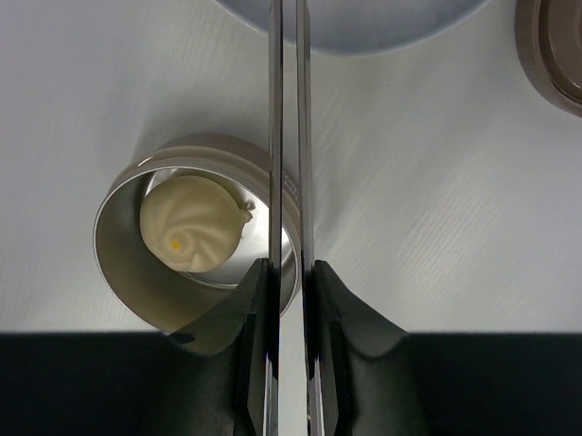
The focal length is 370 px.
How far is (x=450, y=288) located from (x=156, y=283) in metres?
0.19

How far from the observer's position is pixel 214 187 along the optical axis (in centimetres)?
20.8

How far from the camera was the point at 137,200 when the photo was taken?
22.0 centimetres

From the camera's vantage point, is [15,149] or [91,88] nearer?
[91,88]

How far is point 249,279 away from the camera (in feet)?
0.40

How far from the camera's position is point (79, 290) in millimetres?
281

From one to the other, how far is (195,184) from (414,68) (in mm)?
131

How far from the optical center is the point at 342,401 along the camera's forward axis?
7.6 centimetres

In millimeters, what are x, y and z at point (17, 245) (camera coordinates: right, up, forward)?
(-197, -20, 268)

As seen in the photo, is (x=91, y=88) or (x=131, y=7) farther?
(x=91, y=88)

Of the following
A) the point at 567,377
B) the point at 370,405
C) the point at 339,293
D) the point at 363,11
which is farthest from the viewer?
the point at 363,11

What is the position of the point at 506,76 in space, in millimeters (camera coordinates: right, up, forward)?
(111, 73, 187)

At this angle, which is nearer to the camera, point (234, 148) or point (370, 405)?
point (370, 405)

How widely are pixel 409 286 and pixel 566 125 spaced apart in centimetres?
13.0

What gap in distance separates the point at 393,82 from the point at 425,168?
52 millimetres

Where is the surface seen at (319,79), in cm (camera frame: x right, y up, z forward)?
(1.5, 7.4, 19.8)

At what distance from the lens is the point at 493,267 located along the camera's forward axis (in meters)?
0.24

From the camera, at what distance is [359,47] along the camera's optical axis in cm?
16.1

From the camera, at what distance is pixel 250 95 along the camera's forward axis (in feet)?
0.67

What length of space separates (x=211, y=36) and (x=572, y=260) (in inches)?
9.99

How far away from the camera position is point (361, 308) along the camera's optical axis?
9.5 centimetres

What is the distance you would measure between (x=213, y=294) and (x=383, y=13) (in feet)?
0.63

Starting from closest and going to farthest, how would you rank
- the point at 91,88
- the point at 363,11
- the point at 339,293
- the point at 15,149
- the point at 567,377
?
the point at 567,377 → the point at 339,293 → the point at 363,11 → the point at 91,88 → the point at 15,149
